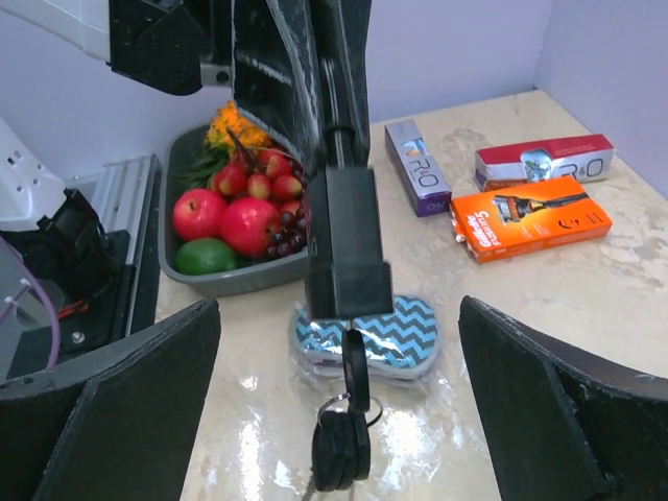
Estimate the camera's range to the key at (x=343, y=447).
14.4 cm
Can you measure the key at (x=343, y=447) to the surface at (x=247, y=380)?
32.9 cm
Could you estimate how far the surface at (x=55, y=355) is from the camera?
47.4 cm
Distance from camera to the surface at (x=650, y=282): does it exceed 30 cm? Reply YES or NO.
YES
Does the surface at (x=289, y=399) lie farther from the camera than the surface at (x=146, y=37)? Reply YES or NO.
YES
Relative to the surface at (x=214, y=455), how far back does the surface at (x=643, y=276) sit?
8.0 cm
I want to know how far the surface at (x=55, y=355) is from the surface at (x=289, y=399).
28.5 cm
